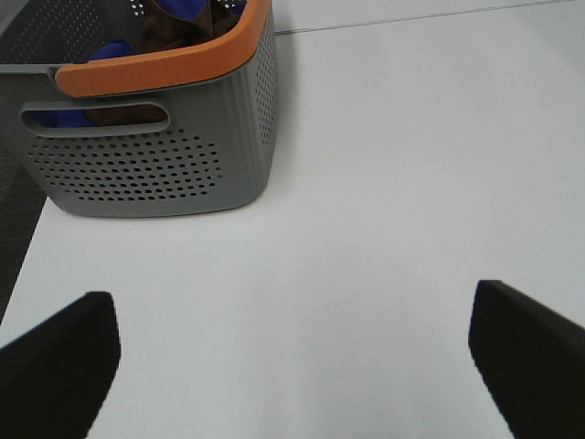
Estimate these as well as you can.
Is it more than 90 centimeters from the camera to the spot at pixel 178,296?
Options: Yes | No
No
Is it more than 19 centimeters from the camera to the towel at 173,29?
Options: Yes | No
Yes
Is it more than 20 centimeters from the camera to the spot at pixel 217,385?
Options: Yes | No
Yes
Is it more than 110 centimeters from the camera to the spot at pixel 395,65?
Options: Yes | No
No
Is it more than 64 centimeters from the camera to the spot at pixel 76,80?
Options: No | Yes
No
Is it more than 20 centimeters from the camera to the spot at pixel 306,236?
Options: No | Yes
Yes
